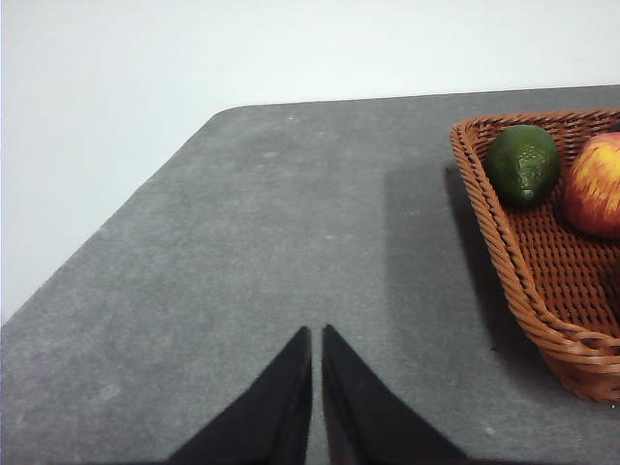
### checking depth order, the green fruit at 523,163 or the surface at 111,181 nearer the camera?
The green fruit at 523,163

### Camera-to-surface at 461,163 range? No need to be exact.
Around 34 centimeters

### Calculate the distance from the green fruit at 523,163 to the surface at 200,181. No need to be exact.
Around 33 centimeters

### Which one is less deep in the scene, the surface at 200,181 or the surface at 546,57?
The surface at 200,181

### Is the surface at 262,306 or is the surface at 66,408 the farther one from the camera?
The surface at 262,306

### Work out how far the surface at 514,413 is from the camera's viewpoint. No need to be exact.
Around 23 centimeters

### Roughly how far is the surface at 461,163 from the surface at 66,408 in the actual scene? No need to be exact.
Around 31 centimeters

